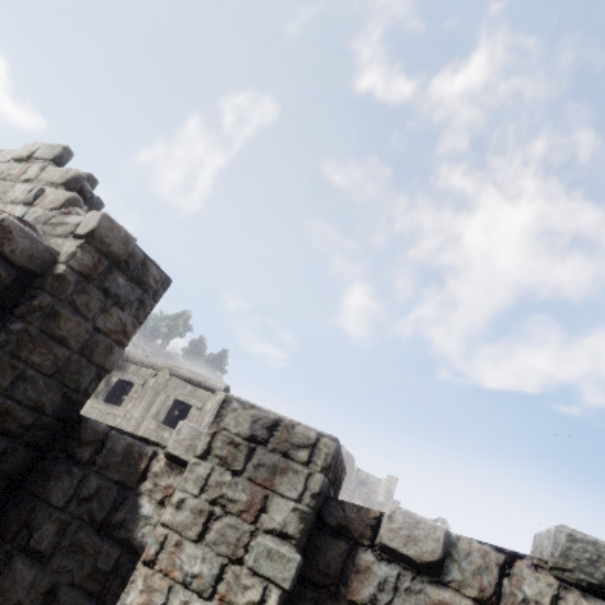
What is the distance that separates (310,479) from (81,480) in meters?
2.53

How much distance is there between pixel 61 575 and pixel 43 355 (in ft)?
7.15

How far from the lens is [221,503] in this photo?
4.42 m

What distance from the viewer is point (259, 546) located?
416 centimetres

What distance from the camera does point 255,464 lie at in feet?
15.0

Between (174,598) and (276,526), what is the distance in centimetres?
101

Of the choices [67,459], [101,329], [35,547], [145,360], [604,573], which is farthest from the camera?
[145,360]

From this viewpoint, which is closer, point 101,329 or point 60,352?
point 60,352

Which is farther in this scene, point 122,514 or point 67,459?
point 67,459

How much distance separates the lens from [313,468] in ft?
14.7

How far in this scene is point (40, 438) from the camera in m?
5.37

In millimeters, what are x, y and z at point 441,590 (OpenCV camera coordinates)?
(1218, 2530, 4129)

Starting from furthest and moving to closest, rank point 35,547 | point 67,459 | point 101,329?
point 101,329 > point 67,459 > point 35,547

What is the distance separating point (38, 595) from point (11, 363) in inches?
87.9

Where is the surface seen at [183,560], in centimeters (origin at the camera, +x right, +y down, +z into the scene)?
(-103, 226, 422)

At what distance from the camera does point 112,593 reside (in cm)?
452

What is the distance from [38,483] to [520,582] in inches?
191

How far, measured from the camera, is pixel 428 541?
14.1 ft

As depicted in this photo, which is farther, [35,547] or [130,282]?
[130,282]

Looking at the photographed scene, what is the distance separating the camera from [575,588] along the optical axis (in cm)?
399

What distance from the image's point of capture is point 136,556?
4.66 metres

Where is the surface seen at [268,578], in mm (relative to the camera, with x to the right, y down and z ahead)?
(-274, 2324, 4017)

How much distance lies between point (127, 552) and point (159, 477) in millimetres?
727
